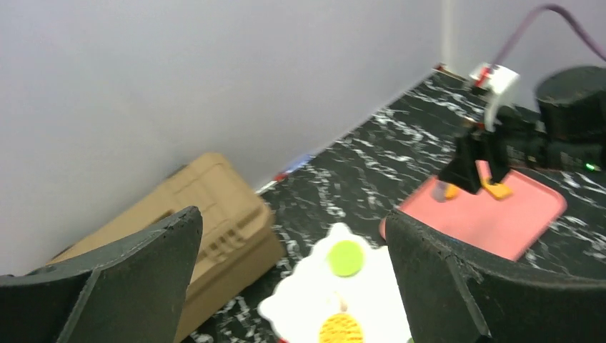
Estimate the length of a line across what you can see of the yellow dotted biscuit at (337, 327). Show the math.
Actual size ≈ 4.1 cm
Edges: (321, 327), (360, 327)
Size in the image = 360 - 321 = 39 px
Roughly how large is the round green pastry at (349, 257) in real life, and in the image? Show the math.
Actual size ≈ 4.3 cm
Edges: (329, 264), (363, 253)
Size in the image = √((363 - 329)² + (264 - 253)²) = 36 px
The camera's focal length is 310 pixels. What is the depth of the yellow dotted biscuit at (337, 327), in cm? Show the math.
Depth = focal length · actual size / size in the image = 310 · 4.1 / 39 = 32.6 cm
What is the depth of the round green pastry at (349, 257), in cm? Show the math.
Depth = focal length · actual size / size in the image = 310 · 4.3 / 36 = 37.0 cm
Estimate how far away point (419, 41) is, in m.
0.859
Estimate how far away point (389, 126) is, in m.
0.852
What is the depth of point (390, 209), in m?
0.696
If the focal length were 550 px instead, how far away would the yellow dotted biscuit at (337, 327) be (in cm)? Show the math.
Depth = focal length · actual size / size in the image = 550 · 4.1 / 39 = 57.8 cm
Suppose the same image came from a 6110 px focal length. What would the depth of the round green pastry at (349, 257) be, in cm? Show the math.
Depth = focal length · actual size / size in the image = 6110 · 4.3 / 36 = 729.8 cm
